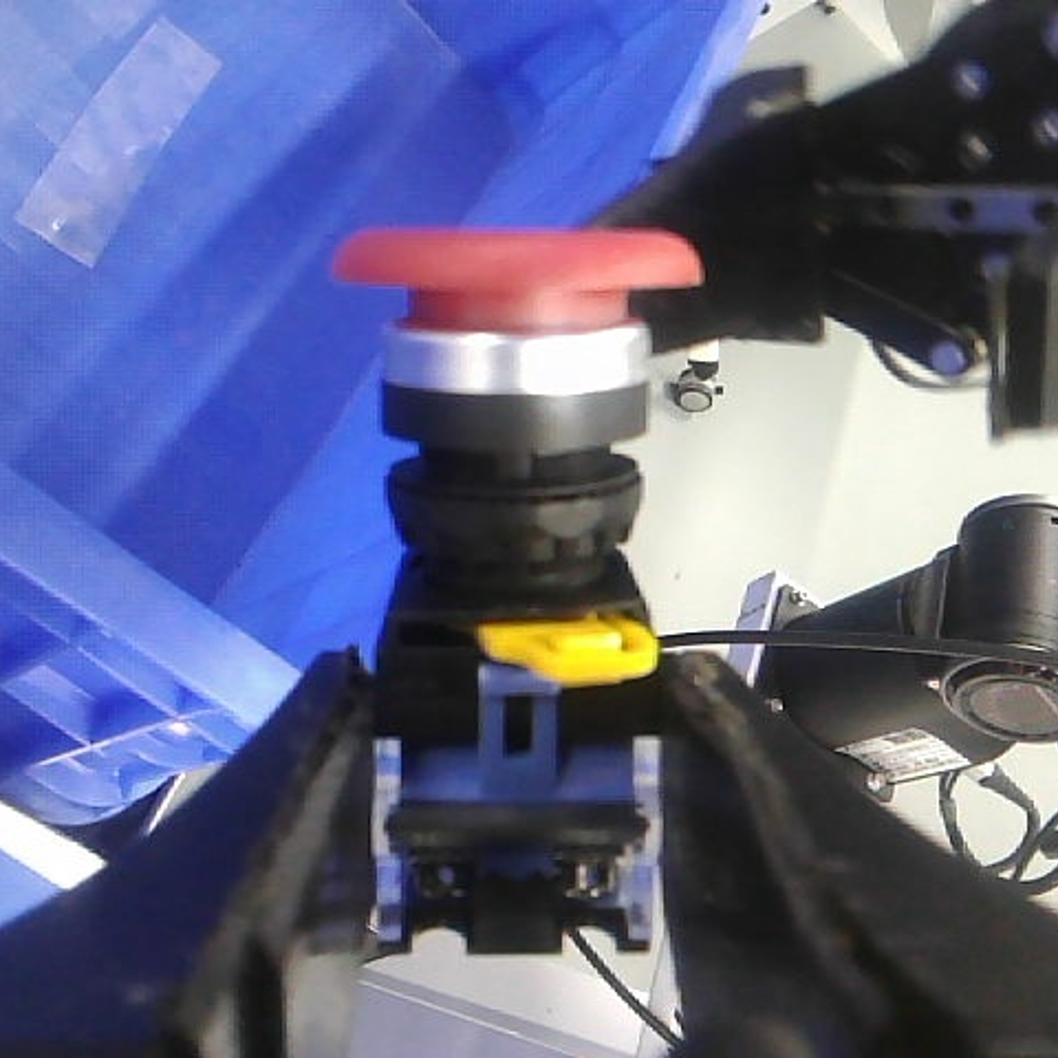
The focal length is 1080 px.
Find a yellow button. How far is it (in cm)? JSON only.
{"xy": [585, 651], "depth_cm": 11.3}
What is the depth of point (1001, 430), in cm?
17.0
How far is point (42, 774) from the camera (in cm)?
30.0
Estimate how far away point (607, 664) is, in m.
0.114
